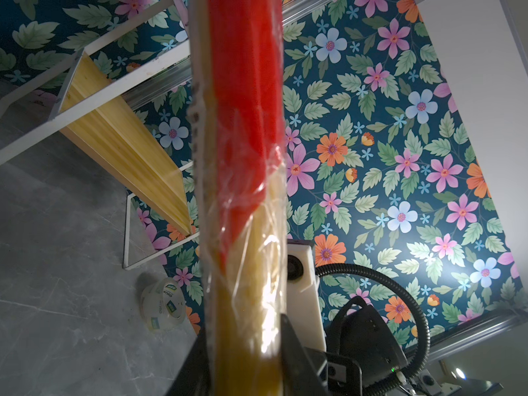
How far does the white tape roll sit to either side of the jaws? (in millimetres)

Something like 178 mm left.

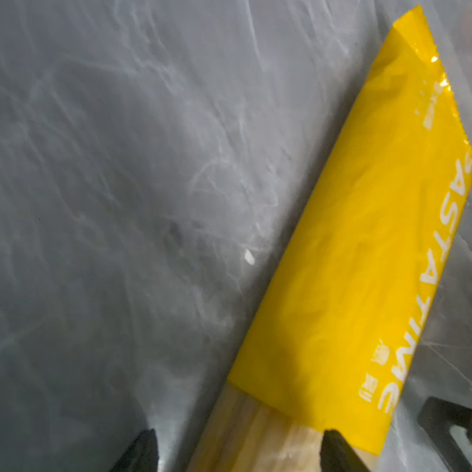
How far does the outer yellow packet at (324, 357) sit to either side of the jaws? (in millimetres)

Something like 30 mm right.

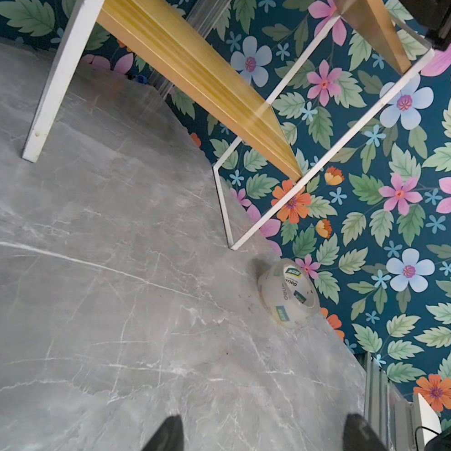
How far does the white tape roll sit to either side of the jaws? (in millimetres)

Something like 38 mm right.

